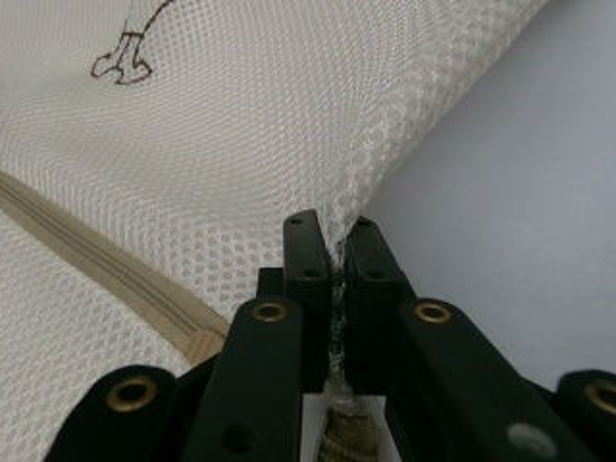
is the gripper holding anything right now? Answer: yes, it's pinching a fold of white mesh fabric between its black fingers.
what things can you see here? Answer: white mesh fabric, a beige zipper, brown stitching, black gripper fingers, a plain pale surface
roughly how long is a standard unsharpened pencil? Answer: it's about 19 cm, or 7.5 inches, long.
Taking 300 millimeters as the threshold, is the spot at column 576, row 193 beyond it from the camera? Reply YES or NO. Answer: NO.
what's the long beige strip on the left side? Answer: a zipper
